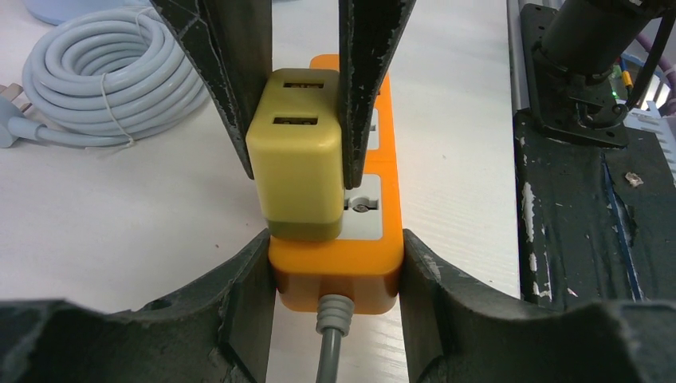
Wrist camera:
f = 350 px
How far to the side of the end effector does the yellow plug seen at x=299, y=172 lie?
left 1.0 cm
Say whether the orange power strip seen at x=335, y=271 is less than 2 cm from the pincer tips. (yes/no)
no
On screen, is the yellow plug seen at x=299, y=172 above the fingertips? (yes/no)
yes
